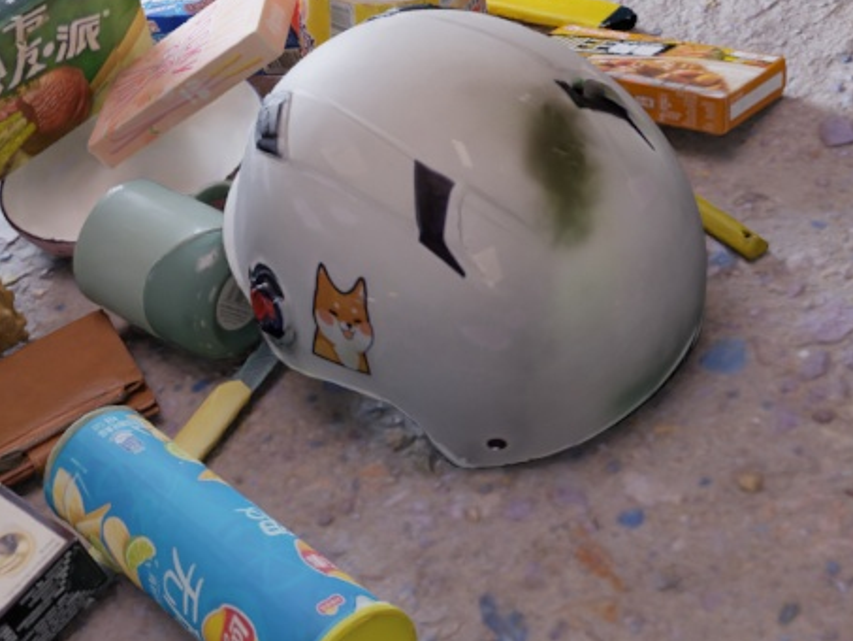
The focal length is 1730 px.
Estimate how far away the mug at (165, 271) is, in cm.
102.6
